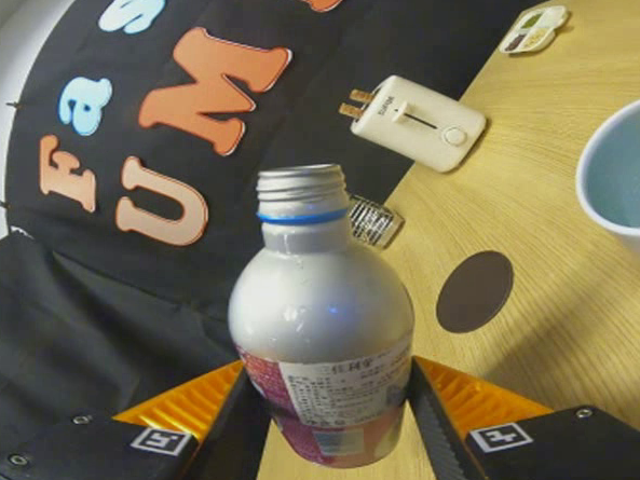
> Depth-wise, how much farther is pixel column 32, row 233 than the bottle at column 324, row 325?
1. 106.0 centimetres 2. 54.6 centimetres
1
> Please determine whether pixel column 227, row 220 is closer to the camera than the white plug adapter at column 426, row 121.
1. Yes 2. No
2
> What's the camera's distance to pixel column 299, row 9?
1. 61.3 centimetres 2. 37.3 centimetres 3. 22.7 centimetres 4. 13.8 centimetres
1
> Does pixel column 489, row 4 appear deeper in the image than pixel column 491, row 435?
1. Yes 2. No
1
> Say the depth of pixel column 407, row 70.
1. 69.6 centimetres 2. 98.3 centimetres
1
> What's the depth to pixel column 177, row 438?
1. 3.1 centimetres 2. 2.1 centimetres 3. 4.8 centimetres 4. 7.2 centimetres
4
